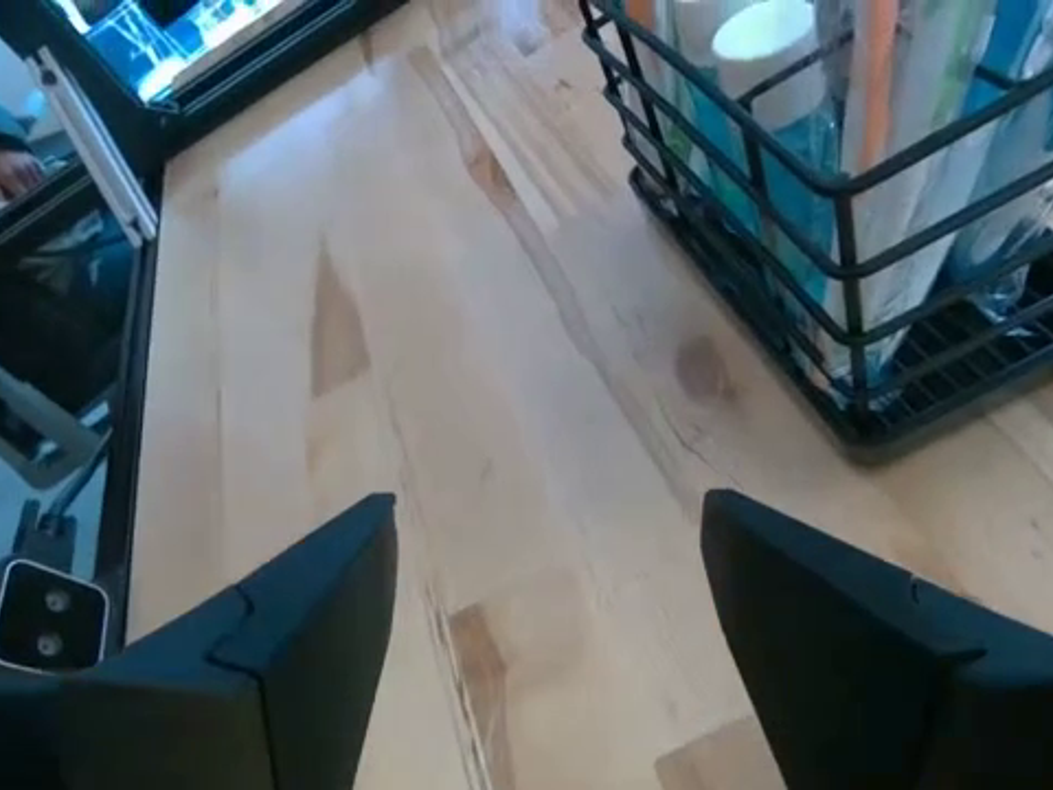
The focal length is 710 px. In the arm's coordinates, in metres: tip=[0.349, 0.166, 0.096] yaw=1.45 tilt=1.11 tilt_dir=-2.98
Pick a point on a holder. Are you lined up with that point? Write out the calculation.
Holder: pixel (898, 209)
Where the gripper would land, going straight down: (735, 696)
Gap right in the image ~ 0.066 m
Gap up in the image ~ 0.063 m
Image right, in the arm's axes = (cos(yaw), sin(yaw)) = (cos(1.45), sin(1.45)) = (0.121, 0.993)
Image up, in the arm's axes = (-sin(yaw), cos(yaw)) = (-0.993, 0.121)
Move = gap right * image right + gap up * image up = 0.066 * (0.121, 0.993) + 0.063 * (-0.993, 0.121) = (-0.055, 0.073) m
Target = tip + move = (0.349, 0.166) + (-0.055, 0.073) = (0.294, 0.239) m
Distance to move = sqrt((-0.055)**2 + 0.073**2) = 0.091 m
Lined up (within 0.02 m)? 0.091 >= 0.02, so no
